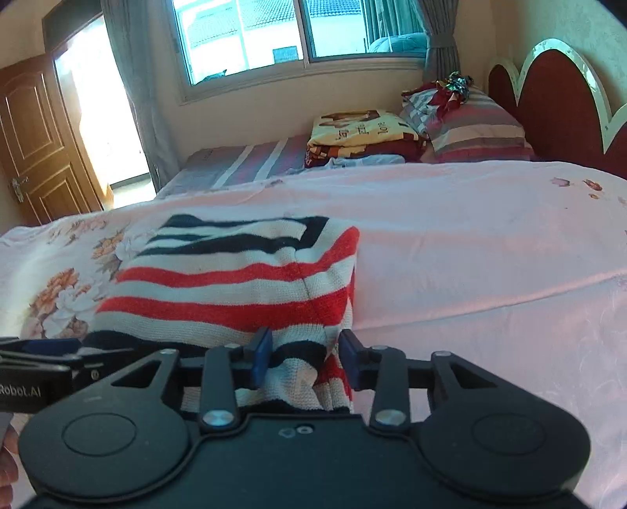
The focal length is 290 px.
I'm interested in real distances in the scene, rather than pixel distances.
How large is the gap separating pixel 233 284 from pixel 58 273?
0.401 metres

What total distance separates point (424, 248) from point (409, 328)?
0.312ft

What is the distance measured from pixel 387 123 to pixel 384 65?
24.71 inches

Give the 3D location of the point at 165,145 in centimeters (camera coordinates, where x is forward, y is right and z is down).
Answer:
(166.3, -95.6, -80.1)

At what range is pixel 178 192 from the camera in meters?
1.267

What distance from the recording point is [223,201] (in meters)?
0.399

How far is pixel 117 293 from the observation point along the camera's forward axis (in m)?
0.191

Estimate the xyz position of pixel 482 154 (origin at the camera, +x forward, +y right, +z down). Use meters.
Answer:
(0.940, 0.682, -0.438)

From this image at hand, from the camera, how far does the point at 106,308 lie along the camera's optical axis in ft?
0.587

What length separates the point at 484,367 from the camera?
0.159m

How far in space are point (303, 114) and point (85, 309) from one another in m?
1.660

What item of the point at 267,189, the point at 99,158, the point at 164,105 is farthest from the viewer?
the point at 99,158

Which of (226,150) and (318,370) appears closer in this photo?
(318,370)

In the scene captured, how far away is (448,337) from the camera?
18.3 centimetres

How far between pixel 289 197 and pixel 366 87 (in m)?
1.508

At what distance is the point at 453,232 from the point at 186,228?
0.274m

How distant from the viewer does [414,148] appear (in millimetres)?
1068

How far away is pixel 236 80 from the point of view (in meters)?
1.520

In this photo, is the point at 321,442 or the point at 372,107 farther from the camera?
the point at 372,107

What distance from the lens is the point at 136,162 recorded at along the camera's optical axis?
271.9cm

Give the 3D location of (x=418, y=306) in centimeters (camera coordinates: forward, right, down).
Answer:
(21.0, 8.3, 3.1)

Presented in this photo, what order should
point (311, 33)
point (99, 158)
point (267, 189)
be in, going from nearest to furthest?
1. point (267, 189)
2. point (311, 33)
3. point (99, 158)
